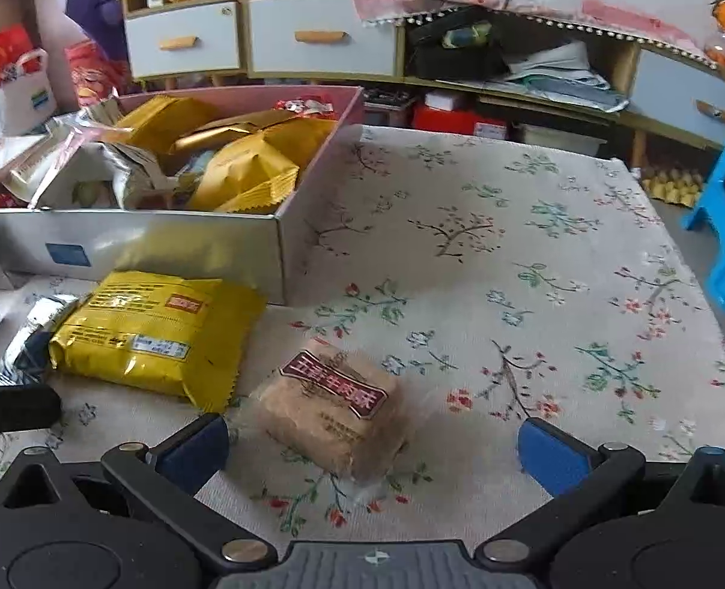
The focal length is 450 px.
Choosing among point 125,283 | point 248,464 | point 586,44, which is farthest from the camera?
point 586,44

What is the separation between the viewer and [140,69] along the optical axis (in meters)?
1.032

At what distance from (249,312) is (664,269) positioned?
0.233 meters

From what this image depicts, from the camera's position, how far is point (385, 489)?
0.437ft

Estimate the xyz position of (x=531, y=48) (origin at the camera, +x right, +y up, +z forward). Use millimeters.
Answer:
(386, 580, 874)

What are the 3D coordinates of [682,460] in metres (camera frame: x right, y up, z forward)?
(0.124, -0.064, 0.132)

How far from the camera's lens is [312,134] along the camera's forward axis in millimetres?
241

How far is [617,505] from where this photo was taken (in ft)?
0.219

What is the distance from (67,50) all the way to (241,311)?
154.2 cm

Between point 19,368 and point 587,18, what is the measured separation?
3.528 ft

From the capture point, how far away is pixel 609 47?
0.830m

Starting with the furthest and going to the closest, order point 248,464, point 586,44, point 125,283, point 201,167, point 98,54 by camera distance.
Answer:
point 98,54 → point 586,44 → point 201,167 → point 125,283 → point 248,464

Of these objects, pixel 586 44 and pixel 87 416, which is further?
pixel 586 44

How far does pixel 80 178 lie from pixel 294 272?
12.6 cm

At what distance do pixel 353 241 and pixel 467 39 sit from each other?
2.679ft

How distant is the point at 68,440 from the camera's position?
13.9cm

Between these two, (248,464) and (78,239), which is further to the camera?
(78,239)

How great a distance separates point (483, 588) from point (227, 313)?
14.8 centimetres

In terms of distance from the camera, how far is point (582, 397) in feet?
0.523

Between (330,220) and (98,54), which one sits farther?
(98,54)

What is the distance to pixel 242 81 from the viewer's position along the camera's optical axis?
42.92 inches

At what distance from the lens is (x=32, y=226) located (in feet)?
0.619

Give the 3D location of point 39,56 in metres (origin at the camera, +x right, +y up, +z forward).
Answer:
(-1.195, 0.888, 1.143)
